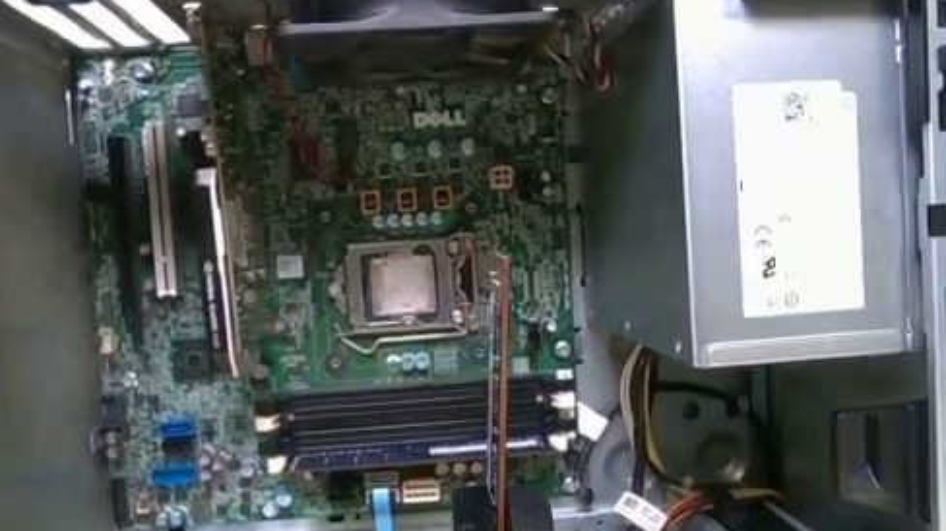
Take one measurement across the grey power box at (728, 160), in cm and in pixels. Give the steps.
Actual size ≈ 13.6 cm
Endpoints: (593, 164), (915, 156)
Size in pixels = sqrt((915 - 593)^2 + (164 - 156)^2) = 322 px
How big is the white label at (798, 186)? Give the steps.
Actual size ≈ 7.7 cm
Endpoints: (794, 83), (804, 312)
Size in pixels = sqrt((804 - 794)^2 + (312 - 83)^2) = 229 px
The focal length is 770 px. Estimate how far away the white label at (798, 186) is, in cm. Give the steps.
Distance = focal length * actual size / size in pixels = 770 * 7.7 / 229 = 25.9 cm
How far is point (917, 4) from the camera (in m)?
0.248
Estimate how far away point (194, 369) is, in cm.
39.3
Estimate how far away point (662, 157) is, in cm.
27.5
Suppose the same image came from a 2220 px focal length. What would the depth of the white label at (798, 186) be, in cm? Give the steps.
Distance = focal length * actual size / size in pixels = 2220 * 7.7 / 229 = 74.6 cm
